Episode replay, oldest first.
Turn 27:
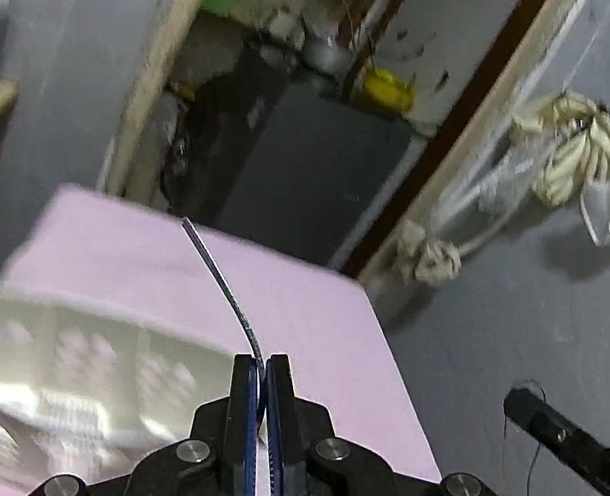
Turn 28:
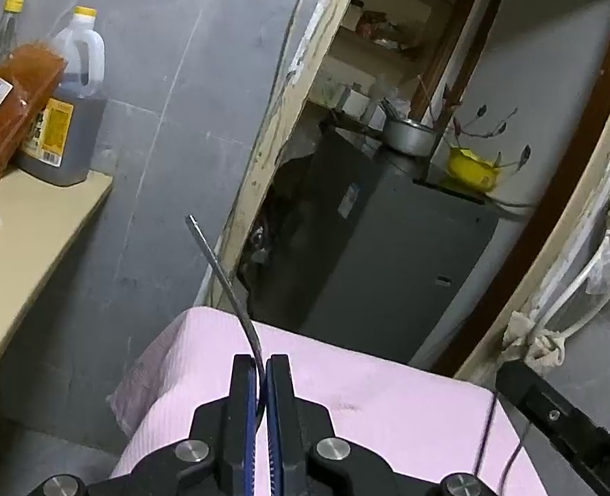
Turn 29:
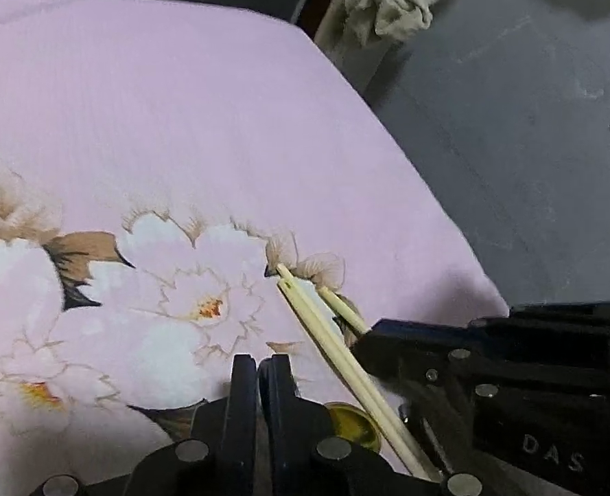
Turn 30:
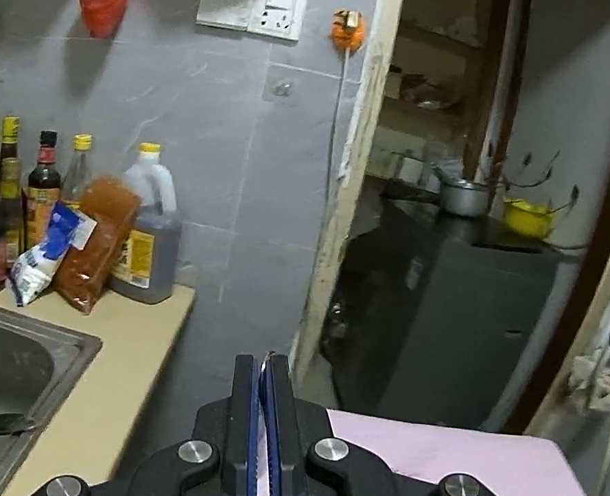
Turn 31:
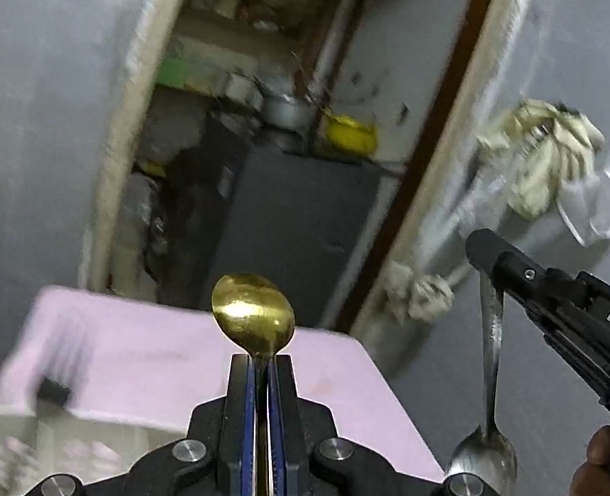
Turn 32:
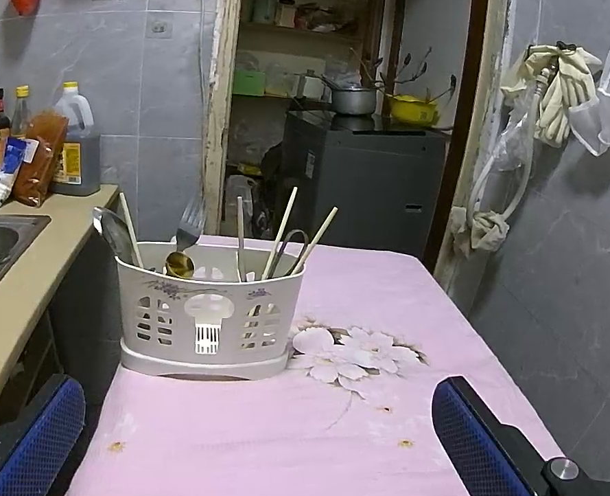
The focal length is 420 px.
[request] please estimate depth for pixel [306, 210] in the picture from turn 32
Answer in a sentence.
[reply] The distance from the camera to pixel [306, 210] in the picture from turn 32 is 1.524m.
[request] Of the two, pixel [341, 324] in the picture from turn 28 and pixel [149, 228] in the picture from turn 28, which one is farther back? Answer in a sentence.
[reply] When pixel [341, 324] in the picture from turn 28 and pixel [149, 228] in the picture from turn 28 are compared by camera distance, the farther is pixel [341, 324] in the picture from turn 28.
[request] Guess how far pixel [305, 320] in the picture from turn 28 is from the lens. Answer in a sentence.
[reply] Pixel [305, 320] in the picture from turn 28 is at a depth of 1.274m.
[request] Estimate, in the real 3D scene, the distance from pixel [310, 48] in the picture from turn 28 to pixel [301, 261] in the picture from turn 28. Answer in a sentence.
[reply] Pixel [310, 48] in the picture from turn 28 and pixel [301, 261] in the picture from turn 28 are 0.894m apart.
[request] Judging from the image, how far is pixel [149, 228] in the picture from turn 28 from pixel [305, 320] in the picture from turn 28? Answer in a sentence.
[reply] The Euclidean distance from pixel [149, 228] in the picture from turn 28 to pixel [305, 320] in the picture from turn 28 measures 0.702m.
